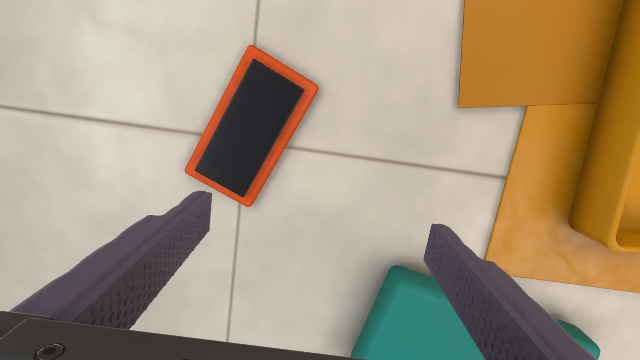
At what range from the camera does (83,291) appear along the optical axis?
0.10 m

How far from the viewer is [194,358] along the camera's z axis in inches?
2.65

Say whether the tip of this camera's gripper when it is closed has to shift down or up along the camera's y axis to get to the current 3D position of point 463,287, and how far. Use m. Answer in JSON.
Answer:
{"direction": "down", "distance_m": 0.020}

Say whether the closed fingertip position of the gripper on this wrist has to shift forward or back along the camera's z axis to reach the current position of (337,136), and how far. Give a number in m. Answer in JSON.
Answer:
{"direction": "forward", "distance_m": 0.185}

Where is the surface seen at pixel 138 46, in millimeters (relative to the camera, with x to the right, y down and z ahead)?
(-192, -141, 369)

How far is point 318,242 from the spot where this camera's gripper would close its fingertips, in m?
0.22

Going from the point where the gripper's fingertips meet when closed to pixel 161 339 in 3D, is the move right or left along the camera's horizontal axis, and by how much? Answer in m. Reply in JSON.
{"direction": "left", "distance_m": 0.032}

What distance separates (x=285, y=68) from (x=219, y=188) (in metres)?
0.15

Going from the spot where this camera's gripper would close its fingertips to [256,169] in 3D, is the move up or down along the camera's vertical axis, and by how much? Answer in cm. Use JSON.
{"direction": "up", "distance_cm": 3.9}

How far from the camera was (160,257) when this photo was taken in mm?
137

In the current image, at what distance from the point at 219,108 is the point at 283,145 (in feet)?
0.26

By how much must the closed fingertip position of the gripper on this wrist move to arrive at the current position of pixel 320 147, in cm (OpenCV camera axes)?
(0.0, -6.4, 18.8)

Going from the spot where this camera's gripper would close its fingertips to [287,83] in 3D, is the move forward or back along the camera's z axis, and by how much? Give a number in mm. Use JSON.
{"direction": "forward", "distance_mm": 156}

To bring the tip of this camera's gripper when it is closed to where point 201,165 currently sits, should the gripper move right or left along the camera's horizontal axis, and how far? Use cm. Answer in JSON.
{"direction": "left", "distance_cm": 13.0}

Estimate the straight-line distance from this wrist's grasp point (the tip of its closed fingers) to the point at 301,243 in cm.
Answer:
22.3

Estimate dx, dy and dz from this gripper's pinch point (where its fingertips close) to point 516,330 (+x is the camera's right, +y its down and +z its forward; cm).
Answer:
(6.5, 2.2, -9.0)

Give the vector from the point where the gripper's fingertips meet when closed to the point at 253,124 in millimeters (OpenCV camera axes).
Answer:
(-71, -87, 166)

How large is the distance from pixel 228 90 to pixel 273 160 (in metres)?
0.09

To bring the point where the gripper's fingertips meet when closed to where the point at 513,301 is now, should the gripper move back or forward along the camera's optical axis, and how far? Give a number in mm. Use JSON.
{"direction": "back", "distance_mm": 79}

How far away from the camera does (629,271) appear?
425mm
